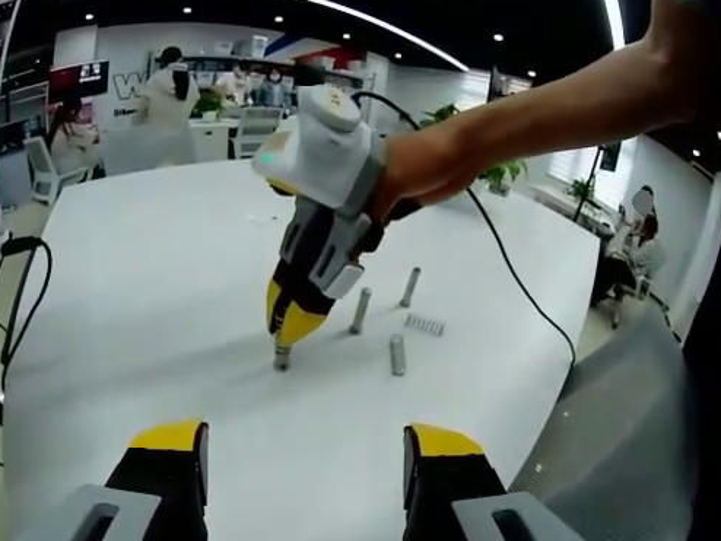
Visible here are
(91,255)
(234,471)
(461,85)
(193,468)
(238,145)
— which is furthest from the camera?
(461,85)

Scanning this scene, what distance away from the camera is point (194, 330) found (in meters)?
0.302

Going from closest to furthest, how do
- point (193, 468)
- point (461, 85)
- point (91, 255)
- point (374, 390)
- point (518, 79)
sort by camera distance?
1. point (193, 468)
2. point (374, 390)
3. point (91, 255)
4. point (518, 79)
5. point (461, 85)

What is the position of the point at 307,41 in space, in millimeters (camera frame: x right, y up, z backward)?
(-872, 4746, -5014)

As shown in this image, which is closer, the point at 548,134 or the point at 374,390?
the point at 548,134

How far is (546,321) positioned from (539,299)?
76mm

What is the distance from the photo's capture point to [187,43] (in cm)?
375.4

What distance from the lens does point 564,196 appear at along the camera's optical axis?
3309 mm

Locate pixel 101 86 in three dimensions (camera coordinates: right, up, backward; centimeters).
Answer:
(-238.3, 187.7, -178.0)

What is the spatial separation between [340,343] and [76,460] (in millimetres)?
298

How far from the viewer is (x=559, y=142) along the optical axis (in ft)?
0.673

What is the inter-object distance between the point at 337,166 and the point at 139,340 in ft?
0.901

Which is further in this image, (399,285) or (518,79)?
(518,79)

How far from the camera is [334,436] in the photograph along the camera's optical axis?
236 mm

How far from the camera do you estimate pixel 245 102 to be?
384.2cm

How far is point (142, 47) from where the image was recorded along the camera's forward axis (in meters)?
3.318

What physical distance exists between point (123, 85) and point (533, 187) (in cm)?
651.6

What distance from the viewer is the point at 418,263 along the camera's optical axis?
559 mm

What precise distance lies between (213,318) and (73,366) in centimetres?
17.8

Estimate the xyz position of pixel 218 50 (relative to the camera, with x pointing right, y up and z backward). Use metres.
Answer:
(-2.386, 4.128, -4.150)

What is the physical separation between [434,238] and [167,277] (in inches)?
21.67

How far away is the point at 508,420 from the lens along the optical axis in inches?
11.11

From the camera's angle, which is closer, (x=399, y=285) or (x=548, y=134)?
(x=548, y=134)
